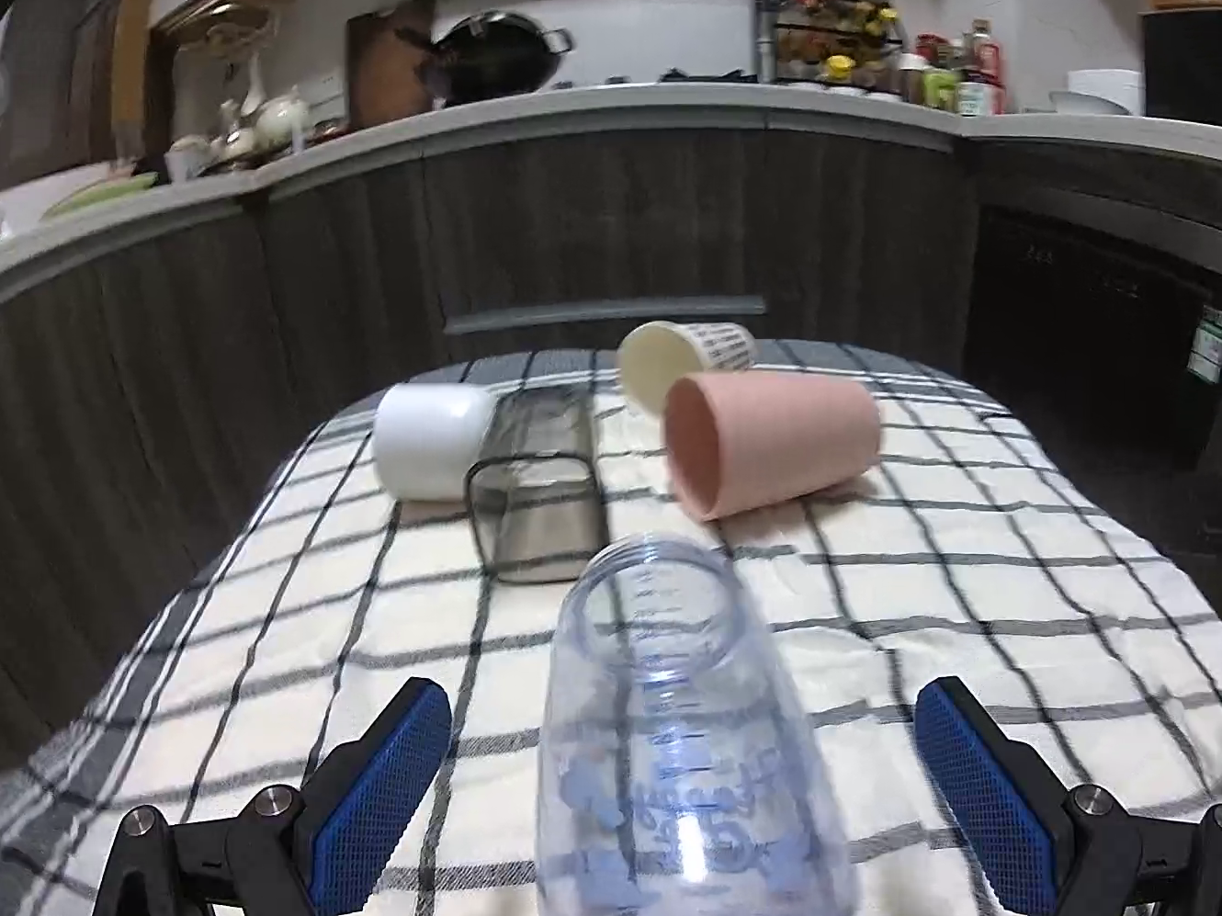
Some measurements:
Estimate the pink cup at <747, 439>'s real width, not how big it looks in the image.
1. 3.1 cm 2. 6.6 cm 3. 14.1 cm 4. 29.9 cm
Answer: 2.
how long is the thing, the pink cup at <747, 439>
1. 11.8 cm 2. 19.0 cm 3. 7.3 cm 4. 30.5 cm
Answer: 1.
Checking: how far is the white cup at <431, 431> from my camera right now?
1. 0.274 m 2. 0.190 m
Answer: 1.
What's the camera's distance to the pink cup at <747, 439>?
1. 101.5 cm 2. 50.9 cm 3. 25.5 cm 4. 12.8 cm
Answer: 3.
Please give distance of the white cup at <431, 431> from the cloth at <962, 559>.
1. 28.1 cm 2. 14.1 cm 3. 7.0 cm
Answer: 1.
